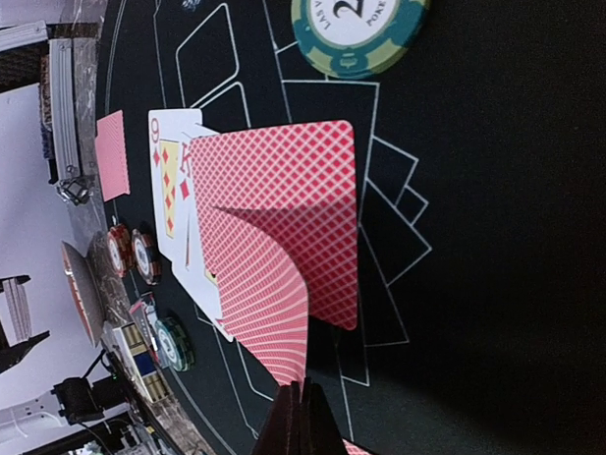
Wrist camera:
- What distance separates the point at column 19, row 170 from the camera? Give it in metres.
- The point at column 19, row 170 sits about 0.541 m away.
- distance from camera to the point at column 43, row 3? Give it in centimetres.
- I'd say 41.3 cm.
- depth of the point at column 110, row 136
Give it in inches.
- 9.3 in, roughly.
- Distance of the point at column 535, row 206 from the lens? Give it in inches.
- Depth: 2.3 in.
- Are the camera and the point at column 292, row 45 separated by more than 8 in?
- nope
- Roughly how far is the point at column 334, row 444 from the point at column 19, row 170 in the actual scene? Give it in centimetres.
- Close to 80.4 cm.
